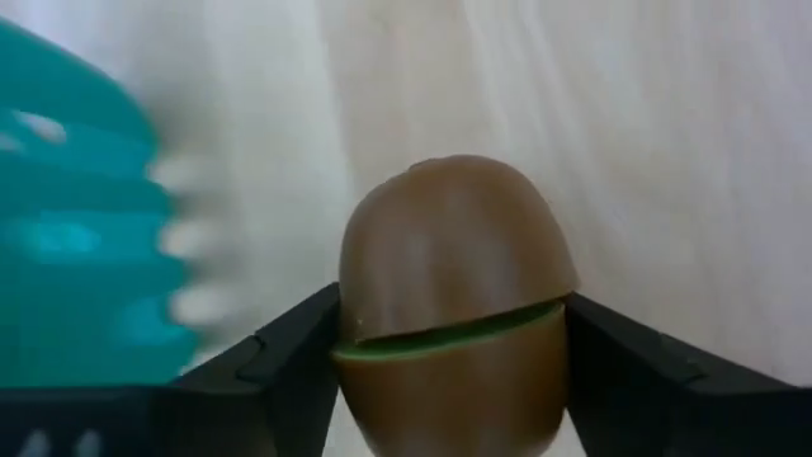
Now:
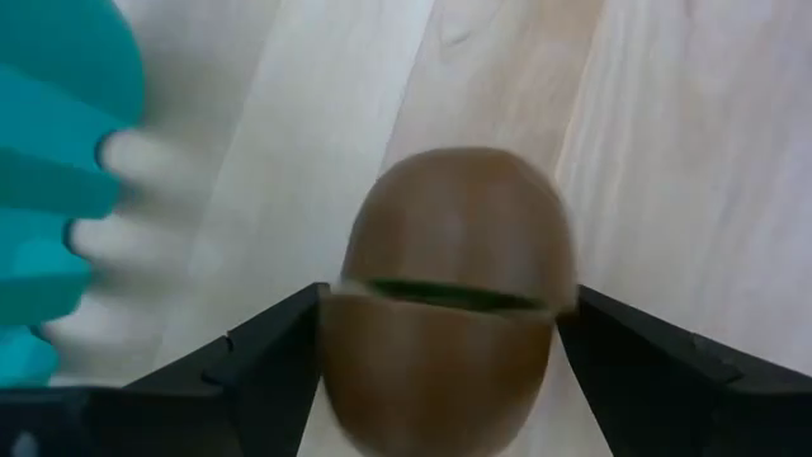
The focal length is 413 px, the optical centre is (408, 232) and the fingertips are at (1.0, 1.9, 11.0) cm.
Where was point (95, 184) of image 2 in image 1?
[152, 195]
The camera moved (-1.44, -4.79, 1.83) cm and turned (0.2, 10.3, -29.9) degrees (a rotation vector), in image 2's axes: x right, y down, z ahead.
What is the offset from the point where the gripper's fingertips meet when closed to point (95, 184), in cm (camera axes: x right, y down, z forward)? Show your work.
Same point in image 1: (152, 195)
Lens distortion: small
Without the rotation = (152, 195) rotated by (-0.2, -10.3, 29.9) degrees = (102, 32)
Disparity in y = 32 − 184 = -152 px
Pixels from centre = 32 − 232 = -200 px
Depth = (focal length × move down − pixels from centre × move ahead) ÷ disparity = (413 × (-4.79) − (-200) × 1.83) ÷ (-152) = (-1978.27 − (-366)) ÷ (-152) = -1612.27 ÷ (-152) = 10.6 cm
Right of the camera ≈ -8.2 cm
Down from the camera ≈ -1.2 cm
From the fingertips = (right, down, depth) − fingertips = (-8.2, -1.2, 10.6) − (1.0, 1.9, 11.0) = (-9.2, -3.1, -0.4) cm
Is that point where the fingertips would close? no
